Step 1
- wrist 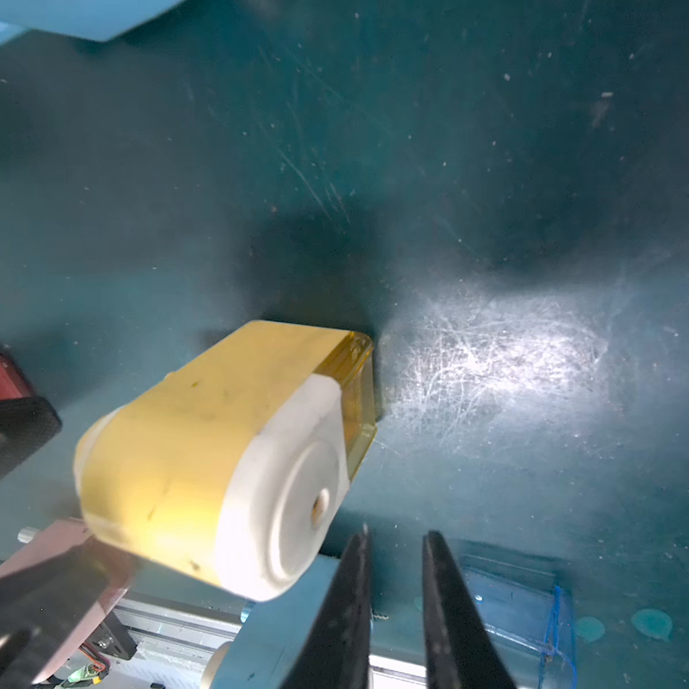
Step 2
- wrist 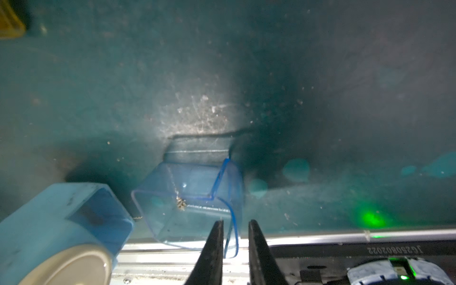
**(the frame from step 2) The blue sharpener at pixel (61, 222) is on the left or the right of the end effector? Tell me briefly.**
Left, I think.

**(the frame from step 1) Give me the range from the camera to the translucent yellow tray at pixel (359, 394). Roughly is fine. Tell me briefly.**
Around 6 in.

